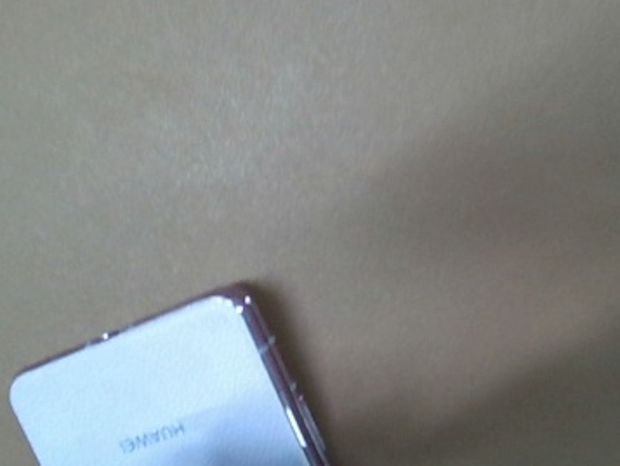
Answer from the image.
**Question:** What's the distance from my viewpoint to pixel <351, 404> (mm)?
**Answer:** Its depth is about 188 millimetres.

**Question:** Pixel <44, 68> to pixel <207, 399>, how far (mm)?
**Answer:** It comes to 103 millimetres.

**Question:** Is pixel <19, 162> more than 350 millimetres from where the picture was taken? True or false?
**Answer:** false

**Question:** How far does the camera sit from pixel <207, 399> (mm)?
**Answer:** I'd say 181 millimetres.

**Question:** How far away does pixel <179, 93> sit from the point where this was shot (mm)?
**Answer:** I'd say 189 millimetres.

